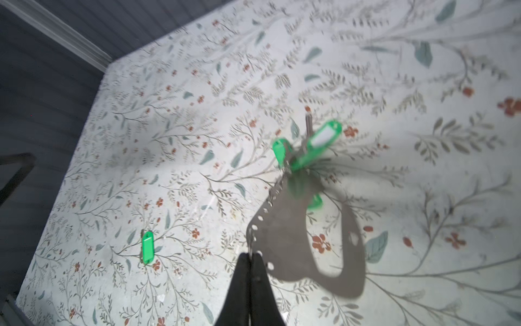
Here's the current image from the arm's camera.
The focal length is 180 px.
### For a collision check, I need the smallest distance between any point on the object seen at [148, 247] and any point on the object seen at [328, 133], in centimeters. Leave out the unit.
25.9

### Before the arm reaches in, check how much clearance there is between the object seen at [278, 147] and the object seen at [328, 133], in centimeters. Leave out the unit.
1.3

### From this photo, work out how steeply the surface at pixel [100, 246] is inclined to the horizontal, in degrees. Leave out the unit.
0

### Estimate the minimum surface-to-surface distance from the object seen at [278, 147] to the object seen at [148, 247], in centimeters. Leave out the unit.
24.6

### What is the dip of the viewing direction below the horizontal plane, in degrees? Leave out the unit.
60

